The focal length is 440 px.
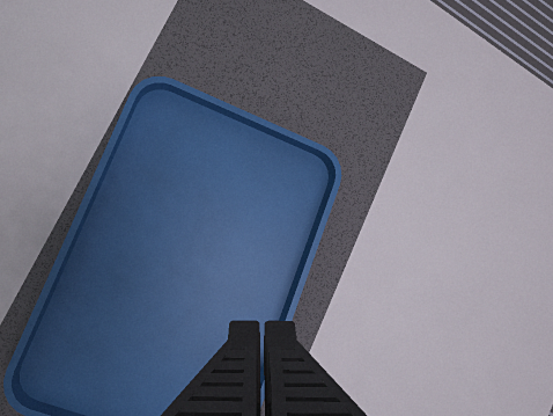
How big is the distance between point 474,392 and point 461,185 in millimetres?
210

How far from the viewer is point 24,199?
0.365 meters

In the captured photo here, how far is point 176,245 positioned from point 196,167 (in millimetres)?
73

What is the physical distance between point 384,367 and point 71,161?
0.351 metres

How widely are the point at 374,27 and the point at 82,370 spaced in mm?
428

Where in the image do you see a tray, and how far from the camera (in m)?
(170, 260), 0.388 m

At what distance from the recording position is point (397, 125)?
45.5cm

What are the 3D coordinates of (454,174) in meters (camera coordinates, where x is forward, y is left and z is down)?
(0.468, -0.186, -0.035)

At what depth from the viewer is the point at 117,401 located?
0.370 meters

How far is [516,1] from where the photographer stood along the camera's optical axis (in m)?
1.394

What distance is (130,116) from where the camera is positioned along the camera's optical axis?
0.380 metres

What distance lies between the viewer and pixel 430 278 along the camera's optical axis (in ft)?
1.489

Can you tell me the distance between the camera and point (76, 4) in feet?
1.264

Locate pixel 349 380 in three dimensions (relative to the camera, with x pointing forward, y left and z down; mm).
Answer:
(426, -70, 164)

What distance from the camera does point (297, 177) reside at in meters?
0.422
